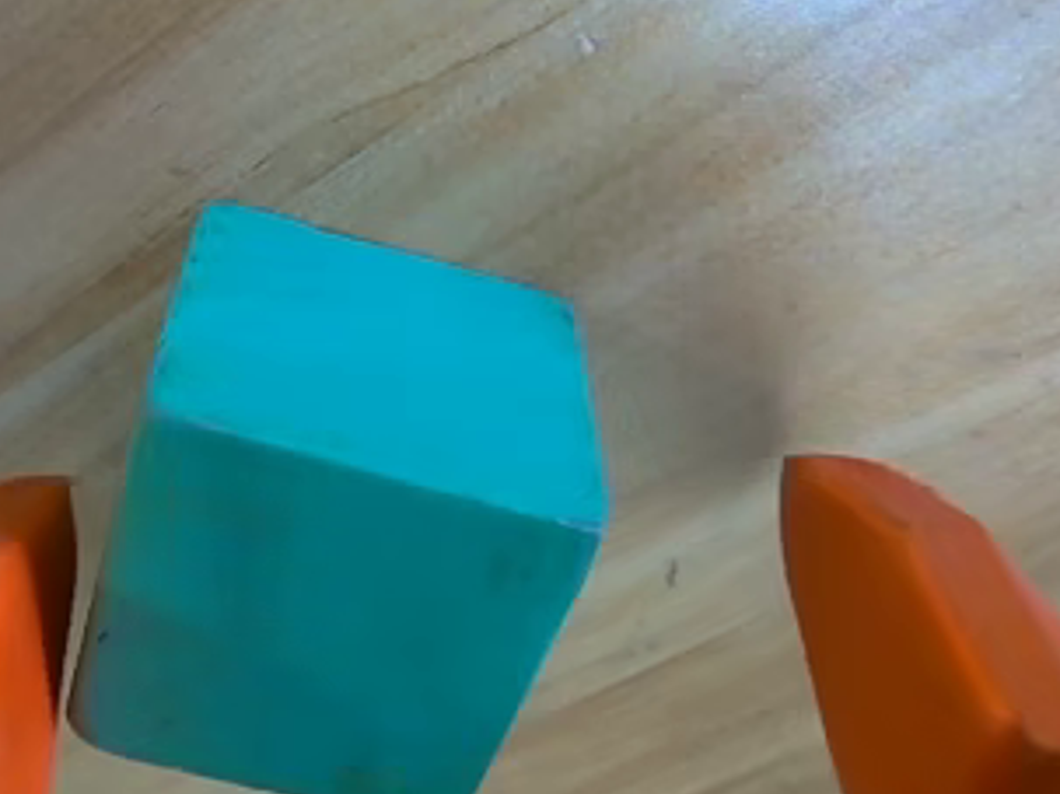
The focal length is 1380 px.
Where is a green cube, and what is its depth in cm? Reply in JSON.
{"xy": [362, 515], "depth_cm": 11.4}
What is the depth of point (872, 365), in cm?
15.0
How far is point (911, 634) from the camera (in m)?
0.11
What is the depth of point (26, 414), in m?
0.16
